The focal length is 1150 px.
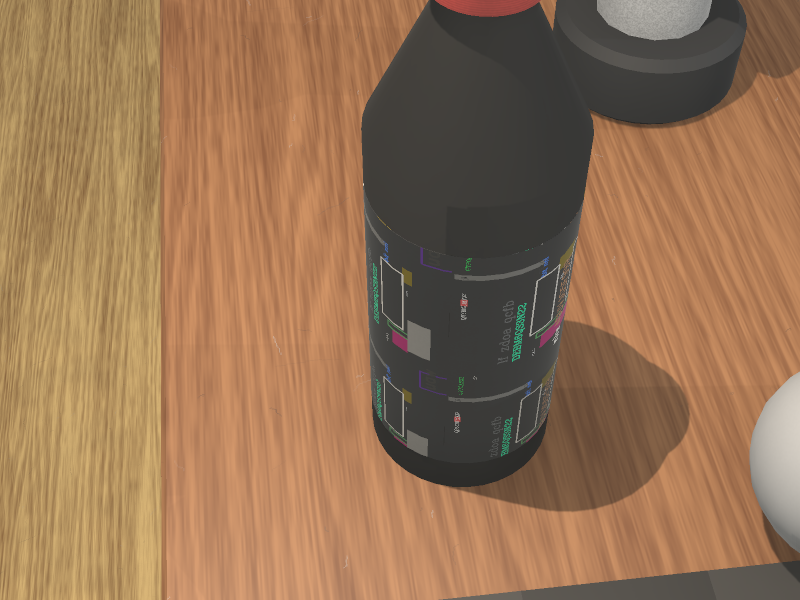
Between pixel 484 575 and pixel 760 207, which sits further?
pixel 760 207

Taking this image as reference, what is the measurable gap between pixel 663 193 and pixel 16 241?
1400mm

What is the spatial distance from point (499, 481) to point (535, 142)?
145 millimetres

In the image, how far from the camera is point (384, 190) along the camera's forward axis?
0.297 metres

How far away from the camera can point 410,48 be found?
0.281 meters

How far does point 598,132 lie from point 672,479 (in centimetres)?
17.5

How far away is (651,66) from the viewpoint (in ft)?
1.566

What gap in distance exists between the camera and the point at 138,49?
1.997 m

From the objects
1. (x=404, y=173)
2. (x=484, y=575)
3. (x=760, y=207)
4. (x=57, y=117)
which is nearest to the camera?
(x=404, y=173)

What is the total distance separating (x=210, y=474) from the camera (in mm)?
389

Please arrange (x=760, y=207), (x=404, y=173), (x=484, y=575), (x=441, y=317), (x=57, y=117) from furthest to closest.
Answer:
(x=57, y=117)
(x=760, y=207)
(x=484, y=575)
(x=441, y=317)
(x=404, y=173)

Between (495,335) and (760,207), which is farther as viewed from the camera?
(760,207)

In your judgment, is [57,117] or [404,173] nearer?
[404,173]

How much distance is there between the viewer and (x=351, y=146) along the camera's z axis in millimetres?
495

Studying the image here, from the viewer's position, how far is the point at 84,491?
1424 mm

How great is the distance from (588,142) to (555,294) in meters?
0.049

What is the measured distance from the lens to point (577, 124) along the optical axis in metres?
0.291

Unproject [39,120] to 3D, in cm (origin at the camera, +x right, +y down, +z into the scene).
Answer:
(-58.9, -29.3, 187.7)

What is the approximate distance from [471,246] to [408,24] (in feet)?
0.925

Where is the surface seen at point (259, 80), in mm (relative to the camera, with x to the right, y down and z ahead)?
(-64, -100, 524)

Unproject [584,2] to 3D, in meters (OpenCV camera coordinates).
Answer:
(0.081, -0.130, 0.503)

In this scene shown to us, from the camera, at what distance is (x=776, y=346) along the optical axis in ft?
1.388

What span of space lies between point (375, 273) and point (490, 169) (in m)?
0.062
